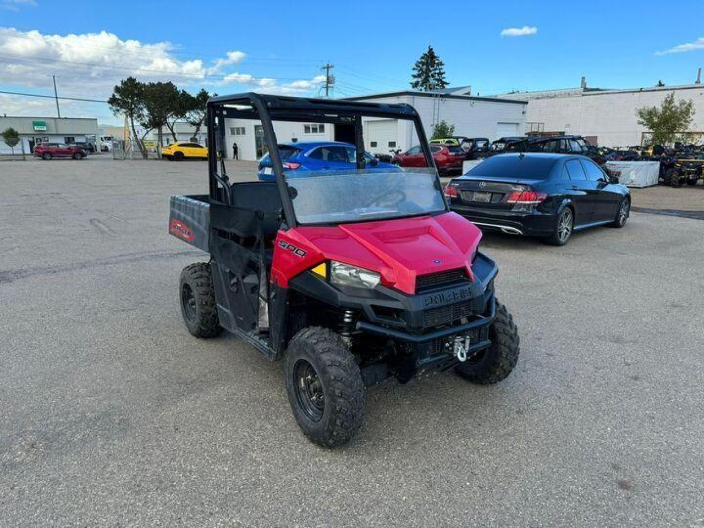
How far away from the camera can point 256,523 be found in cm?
239

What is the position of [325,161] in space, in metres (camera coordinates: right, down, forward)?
(-0.33, -1.29, 6.36)

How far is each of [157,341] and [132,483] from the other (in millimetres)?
2025

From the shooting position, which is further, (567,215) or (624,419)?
(567,215)

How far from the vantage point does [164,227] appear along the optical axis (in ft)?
33.4

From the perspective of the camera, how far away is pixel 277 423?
3225 mm

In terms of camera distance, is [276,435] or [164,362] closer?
[276,435]

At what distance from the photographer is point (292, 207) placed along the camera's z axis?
3.15 m

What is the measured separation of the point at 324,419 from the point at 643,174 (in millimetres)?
19607

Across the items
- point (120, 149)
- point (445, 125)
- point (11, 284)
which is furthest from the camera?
point (120, 149)

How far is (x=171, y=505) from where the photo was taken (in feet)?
8.20

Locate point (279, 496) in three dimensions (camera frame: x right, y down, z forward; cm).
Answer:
(-37, 119, 257)

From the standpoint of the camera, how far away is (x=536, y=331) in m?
4.79

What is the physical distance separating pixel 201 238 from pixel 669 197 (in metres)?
16.1

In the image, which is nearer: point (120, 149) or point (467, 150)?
point (467, 150)

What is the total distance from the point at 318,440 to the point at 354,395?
0.39 meters

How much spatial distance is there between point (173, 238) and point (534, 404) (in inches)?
286

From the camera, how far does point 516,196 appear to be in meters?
7.87

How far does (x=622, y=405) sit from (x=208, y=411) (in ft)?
9.31

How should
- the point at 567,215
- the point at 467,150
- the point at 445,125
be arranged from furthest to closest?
the point at 445,125
the point at 467,150
the point at 567,215

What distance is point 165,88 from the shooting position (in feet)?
148

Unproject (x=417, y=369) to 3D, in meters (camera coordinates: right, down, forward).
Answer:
(0.38, 0.60, 2.89)

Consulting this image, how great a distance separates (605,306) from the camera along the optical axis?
5.53 m
